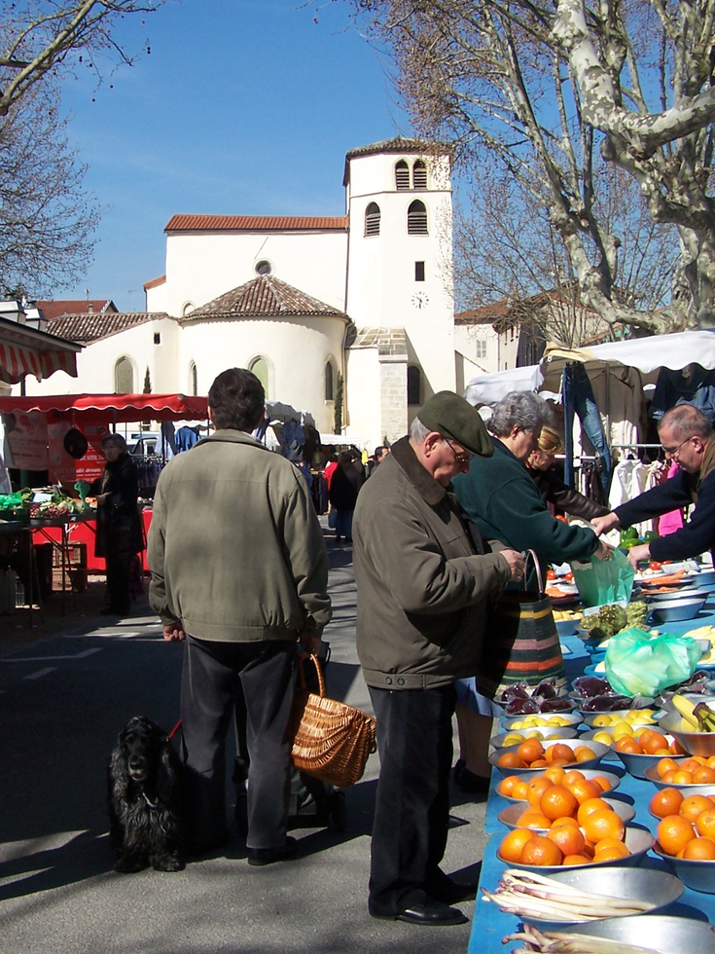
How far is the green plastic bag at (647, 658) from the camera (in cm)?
365.4
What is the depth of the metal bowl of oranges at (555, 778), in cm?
274.8
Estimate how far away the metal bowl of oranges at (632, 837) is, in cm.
222.9
